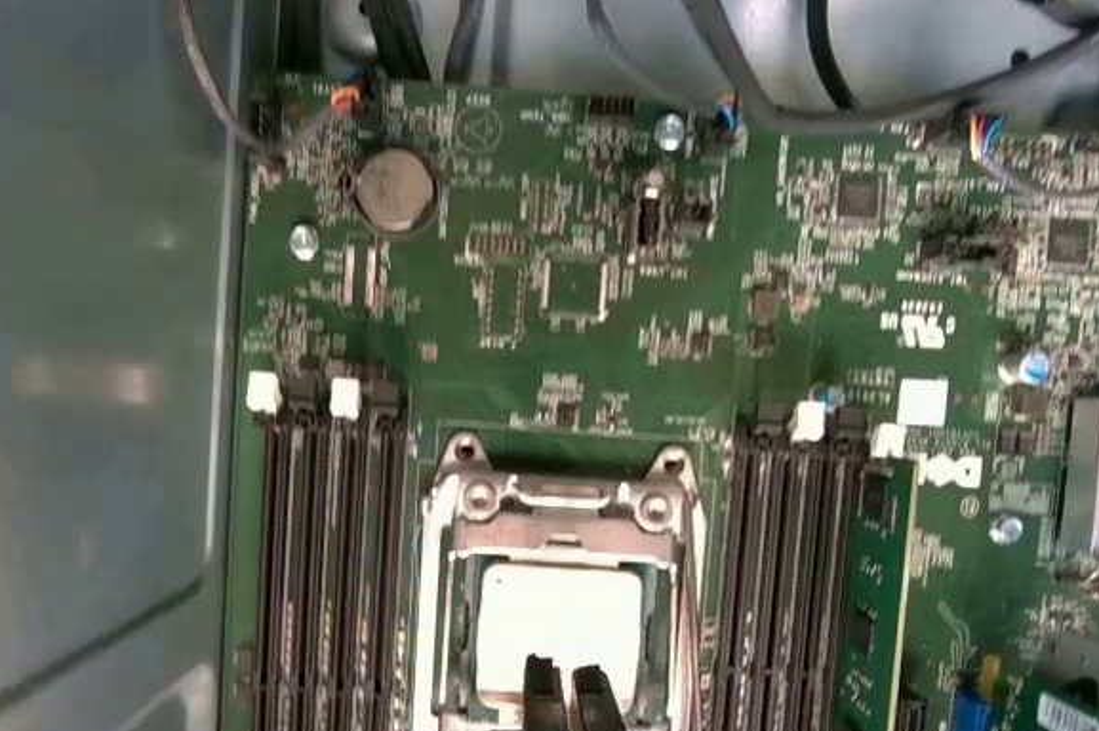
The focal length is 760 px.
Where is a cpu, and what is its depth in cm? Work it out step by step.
Position in the image: (559, 617)
Edges: (476, 633), (640, 637)
Size in the image = √((640 - 476)² + (637 - 633)²) = 164 px
Physical size ≈ 4.4 cm
Distance from the camera = focal length · physical size / size in the image = 760 · 4.4 / 164 = 20.4 cm
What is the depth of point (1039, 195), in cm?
19.1
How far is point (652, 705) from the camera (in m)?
0.209
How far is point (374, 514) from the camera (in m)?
0.206
